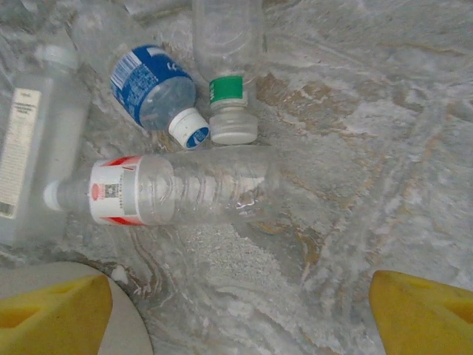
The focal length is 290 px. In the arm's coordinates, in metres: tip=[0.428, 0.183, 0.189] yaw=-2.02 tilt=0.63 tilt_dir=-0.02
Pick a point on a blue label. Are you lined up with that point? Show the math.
Blue label: pixel (145, 66)
Going straight down, the gripper lands at: (295, 240)
Error right in the image ≈ -0.110 m
Error up in the image ≈ 0.145 m
Image right, in the arm's axes = (cos(yaw), sin(yaw)) = (cos(-2.02), sin(-2.02)) = (-0.434, -0.901)
Image up, in the arm's axes = (-sin(yaw), cos(yaw)) = (0.901, -0.434)
Move = error right × image right + error up × image up = -0.110 × (-0.434, -0.901) + 0.145 × (0.901, -0.434) = (0.178, 0.036) m
New position = tip + move = (0.428, 0.183) + (0.178, 0.036) = (0.606, 0.219) m
Distance to move = √(0.178² + 0.036²) = 0.182 m
Lined up (within 0.02 m)? 0.182 ≥ 0.02, so no
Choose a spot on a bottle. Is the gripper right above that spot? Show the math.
Bottle: pixel (150, 85)
Going straight down, the gripper lands at: (295, 240)
Error right in the image ≈ -0.104 m
Error up in the image ≈ 0.129 m
Image right, in the arm's axes = (cos(yaw), sin(yaw)) = (cos(-2.02), sin(-2.02)) = (-0.434, -0.901)
Image up, in the arm's axes = (-sin(yaw), cos(yaw)) = (0.901, -0.434)
Move = error right × image right + error up × image up = -0.104 × (-0.434, -0.901) + 0.129 × (0.901, -0.434) = (0.161, 0.038) m
New position = tip + move = (0.428, 0.183) + (0.161, 0.038) = (0.589, 0.221) m
Distance to move = √(0.161² + 0.038²) = 0.165 m
Lined up (within 0.02 m)? 0.165 ≥ 0.02, so no
